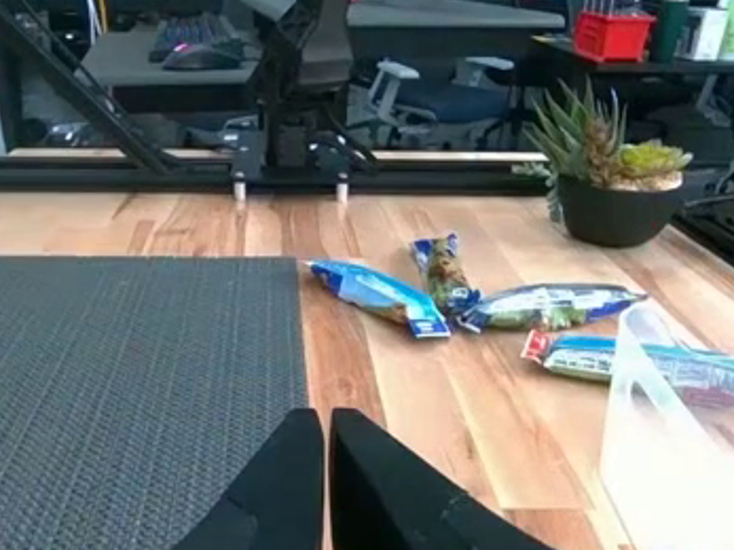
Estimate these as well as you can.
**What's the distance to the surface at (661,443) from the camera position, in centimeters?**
30.4

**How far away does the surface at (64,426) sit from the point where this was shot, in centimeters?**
33.9

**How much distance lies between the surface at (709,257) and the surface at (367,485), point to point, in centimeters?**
63.6

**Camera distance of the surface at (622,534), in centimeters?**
31.7

